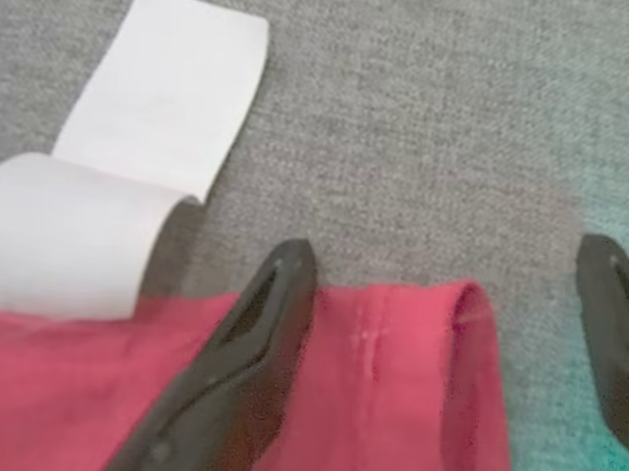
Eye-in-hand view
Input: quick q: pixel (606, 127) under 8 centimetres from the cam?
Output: Nope
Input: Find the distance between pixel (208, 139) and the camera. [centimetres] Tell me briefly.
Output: The distance between the lens and pixel (208, 139) is 10.8 centimetres.
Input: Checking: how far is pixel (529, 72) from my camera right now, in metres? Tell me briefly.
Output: From the lens, pixel (529, 72) is about 0.111 metres away.
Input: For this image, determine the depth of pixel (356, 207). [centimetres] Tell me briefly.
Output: The depth of pixel (356, 207) is 10.5 centimetres.
